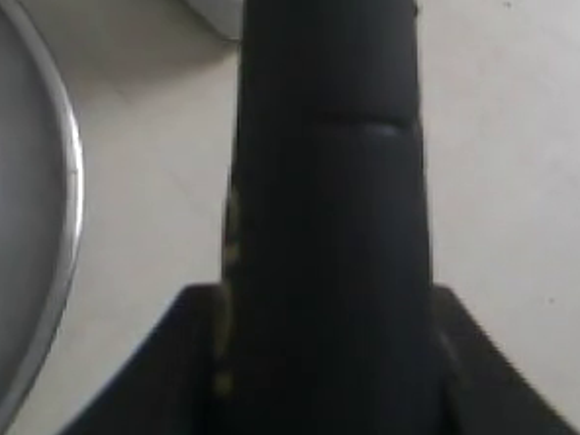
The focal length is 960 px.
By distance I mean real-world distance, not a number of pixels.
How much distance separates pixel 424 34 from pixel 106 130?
0.102m

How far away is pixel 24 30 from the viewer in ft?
0.843

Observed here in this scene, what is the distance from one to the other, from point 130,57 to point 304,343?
20.8 centimetres

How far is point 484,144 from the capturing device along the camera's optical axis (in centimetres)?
28.4

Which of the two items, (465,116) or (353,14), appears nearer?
(353,14)

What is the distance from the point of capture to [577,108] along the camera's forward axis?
0.960 ft

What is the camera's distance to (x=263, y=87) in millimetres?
89

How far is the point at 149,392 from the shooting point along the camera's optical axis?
90 millimetres

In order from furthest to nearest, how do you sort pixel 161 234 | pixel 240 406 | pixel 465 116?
pixel 465 116
pixel 161 234
pixel 240 406

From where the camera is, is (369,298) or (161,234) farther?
(161,234)

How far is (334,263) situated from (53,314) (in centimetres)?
16.0

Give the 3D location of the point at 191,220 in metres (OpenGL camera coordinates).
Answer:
(-0.027, -0.001, -0.263)

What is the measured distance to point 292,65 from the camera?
0.089 m

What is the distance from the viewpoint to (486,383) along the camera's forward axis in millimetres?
93

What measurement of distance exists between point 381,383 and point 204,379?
0.067ft

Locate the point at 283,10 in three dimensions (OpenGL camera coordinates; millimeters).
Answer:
(-1, 20, -91)

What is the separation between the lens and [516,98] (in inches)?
11.45

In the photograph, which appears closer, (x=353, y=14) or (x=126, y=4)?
(x=353, y=14)

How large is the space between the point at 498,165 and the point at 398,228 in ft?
0.665

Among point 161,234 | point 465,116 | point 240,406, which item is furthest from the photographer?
point 465,116

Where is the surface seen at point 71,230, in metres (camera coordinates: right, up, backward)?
(-0.053, -0.003, -0.239)

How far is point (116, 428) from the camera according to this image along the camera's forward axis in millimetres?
85

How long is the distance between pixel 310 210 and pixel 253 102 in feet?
0.040
